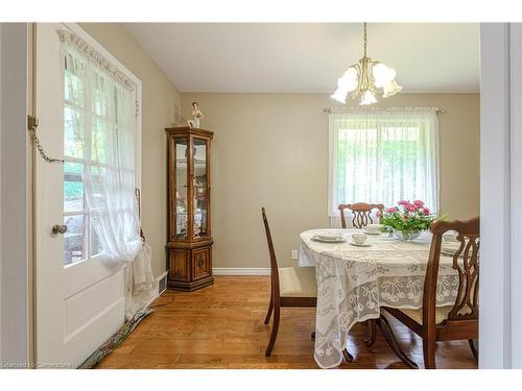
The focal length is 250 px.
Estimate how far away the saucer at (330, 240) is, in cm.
177.1
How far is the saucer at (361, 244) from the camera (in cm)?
166.7
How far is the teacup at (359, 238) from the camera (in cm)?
168.1
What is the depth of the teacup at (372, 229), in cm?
220.2
